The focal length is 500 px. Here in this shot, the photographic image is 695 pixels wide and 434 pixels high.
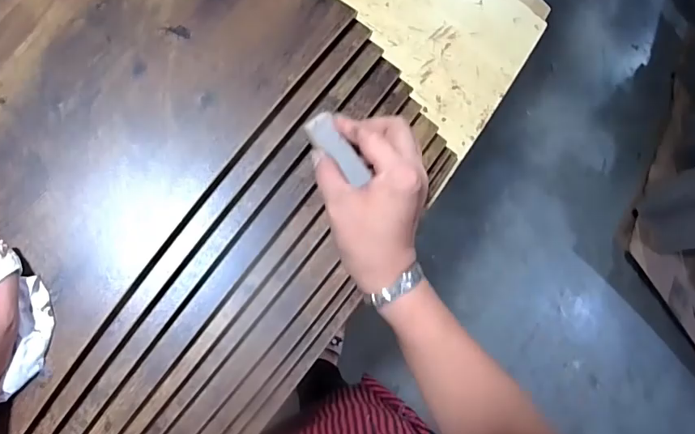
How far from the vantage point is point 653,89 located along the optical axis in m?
1.515

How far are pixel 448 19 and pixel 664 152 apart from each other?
1212 mm

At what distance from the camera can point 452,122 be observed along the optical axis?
0.529m

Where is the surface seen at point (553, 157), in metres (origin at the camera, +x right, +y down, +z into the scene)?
(0.661, -0.193, 1.480)

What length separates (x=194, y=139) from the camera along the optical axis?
0.350 metres

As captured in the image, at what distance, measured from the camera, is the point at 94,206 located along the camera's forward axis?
0.329 m

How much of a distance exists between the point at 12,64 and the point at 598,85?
5.726 feet

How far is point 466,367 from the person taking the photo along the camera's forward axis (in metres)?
0.338

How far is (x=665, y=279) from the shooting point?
4.532ft

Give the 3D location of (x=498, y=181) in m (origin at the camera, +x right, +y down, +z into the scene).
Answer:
(0.456, -0.109, 1.442)

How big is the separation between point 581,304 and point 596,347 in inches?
6.23

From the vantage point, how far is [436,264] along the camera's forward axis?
141.2 cm

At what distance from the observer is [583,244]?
1.469 meters

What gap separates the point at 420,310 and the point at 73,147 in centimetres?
28.6

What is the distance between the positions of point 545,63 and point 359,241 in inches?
57.53

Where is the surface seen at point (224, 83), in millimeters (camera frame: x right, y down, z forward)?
(-92, -103, 363)

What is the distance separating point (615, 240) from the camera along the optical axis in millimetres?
1473
